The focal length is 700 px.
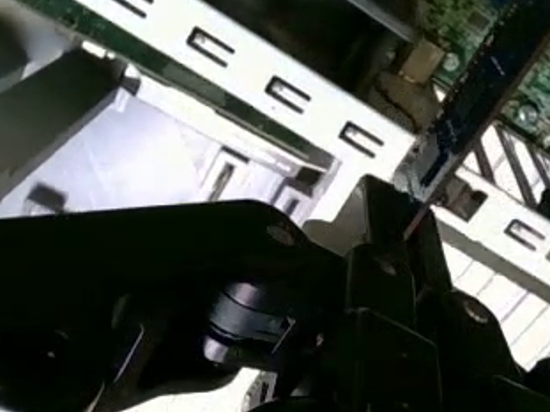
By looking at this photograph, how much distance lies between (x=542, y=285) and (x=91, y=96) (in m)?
0.216

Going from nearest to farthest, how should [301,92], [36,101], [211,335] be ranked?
[211,335] → [301,92] → [36,101]

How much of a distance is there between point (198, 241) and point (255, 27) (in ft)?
0.337

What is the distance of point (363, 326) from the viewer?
0.093m

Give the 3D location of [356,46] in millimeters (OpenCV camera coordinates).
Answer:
(23, -44, 194)

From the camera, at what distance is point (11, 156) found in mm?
260

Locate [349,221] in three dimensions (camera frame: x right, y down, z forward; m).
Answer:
(0.016, 0.003, 0.147)

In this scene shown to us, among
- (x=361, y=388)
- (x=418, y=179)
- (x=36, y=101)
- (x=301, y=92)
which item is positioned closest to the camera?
(x=361, y=388)

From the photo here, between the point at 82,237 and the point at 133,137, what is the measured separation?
0.285 m

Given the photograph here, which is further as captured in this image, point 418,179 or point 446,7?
point 446,7

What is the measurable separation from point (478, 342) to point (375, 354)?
31 mm

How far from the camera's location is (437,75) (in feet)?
1.072

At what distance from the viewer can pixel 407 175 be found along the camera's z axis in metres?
0.153

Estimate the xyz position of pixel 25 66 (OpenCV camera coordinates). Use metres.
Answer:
(-0.119, -0.067, 0.360)

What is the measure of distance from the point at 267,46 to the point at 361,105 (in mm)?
27

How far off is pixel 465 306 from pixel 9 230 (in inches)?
2.91

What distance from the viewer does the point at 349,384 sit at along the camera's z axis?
8.3cm

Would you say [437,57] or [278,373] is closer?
[278,373]

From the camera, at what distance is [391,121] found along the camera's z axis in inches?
7.14

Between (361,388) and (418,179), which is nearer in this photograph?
(361,388)

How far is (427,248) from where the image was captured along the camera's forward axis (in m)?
0.139

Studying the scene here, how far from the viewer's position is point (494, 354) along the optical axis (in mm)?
109

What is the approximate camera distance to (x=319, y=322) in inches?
4.25
